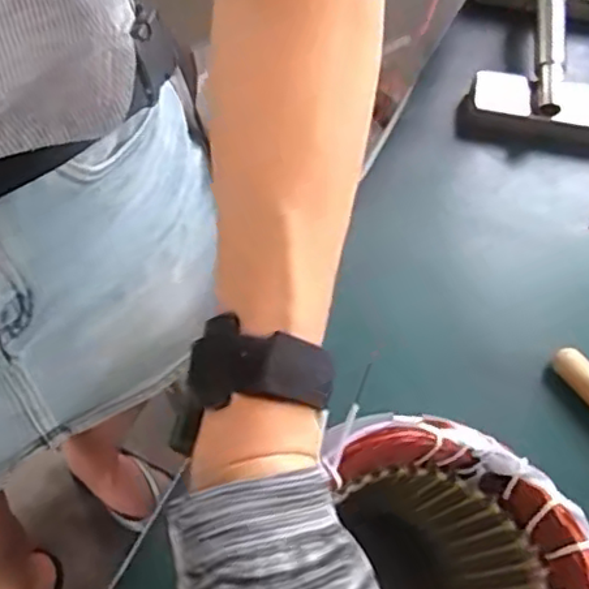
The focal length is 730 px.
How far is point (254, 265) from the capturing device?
274mm

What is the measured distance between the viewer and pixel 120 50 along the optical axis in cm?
33.8

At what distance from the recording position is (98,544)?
43.38 inches

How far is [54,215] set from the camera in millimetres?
369

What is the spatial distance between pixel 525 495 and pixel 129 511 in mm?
874

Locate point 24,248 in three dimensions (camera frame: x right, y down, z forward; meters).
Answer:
(-0.140, -0.024, 0.364)

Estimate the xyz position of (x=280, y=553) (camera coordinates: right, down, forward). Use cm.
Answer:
(-0.6, 8.6, 24.5)

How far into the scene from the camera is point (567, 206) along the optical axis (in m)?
0.589

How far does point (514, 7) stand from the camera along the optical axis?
0.658 metres

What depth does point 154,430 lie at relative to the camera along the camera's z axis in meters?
1.167

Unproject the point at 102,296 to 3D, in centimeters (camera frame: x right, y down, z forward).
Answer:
(-12.5, 0.1, 46.1)

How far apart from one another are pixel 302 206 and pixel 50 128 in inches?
4.96

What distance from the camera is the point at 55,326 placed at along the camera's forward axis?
1.444 ft

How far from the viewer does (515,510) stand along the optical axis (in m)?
0.337
